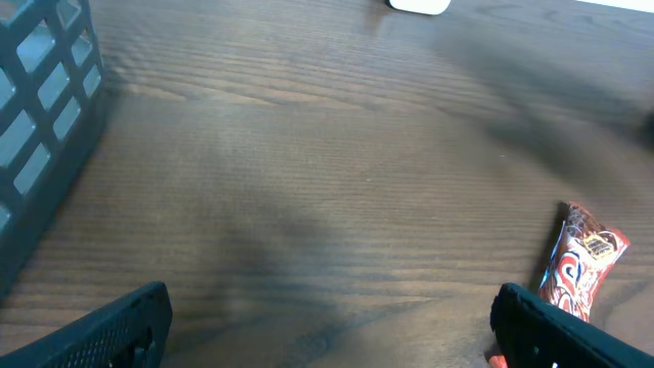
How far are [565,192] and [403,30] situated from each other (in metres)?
0.268

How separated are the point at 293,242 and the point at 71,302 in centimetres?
12.7

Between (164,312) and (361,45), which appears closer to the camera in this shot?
(164,312)

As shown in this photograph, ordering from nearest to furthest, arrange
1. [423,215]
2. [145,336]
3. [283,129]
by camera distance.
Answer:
[145,336]
[423,215]
[283,129]

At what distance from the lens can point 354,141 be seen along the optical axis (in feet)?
0.953

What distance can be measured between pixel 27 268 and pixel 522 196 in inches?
14.07

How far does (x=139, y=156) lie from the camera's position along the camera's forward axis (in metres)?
0.238

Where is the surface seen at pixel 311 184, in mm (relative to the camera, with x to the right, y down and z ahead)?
(-14, 0, 255)

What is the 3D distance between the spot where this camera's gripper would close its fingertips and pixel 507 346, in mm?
48

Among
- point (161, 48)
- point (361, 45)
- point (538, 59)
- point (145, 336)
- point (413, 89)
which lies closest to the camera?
point (145, 336)

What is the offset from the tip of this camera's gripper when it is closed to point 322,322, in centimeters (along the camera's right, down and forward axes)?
(-0.3, 4.8, 10.3)

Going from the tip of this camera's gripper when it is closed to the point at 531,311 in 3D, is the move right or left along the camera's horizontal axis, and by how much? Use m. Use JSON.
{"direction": "right", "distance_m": 0.047}

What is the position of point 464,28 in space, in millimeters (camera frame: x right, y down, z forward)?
(190, -220, 462)

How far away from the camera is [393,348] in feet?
0.648

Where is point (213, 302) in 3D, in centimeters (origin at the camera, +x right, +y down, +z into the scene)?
(-6.7, 6.8, 19.2)

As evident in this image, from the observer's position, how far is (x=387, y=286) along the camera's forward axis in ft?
0.718

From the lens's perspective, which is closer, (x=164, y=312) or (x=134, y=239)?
(x=164, y=312)

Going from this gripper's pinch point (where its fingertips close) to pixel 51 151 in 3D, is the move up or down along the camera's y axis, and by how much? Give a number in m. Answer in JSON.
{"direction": "up", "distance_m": 0.051}

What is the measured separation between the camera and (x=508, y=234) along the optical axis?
0.264 metres

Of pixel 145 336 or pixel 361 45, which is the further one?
pixel 361 45

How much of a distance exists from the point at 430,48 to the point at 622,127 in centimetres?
24.7

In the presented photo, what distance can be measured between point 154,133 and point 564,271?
31.3 cm

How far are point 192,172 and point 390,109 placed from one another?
0.630 ft

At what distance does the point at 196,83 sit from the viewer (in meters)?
0.294

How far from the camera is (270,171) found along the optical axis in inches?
10.01

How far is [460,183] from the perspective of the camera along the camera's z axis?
0.941ft

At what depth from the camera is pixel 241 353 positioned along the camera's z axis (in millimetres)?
180
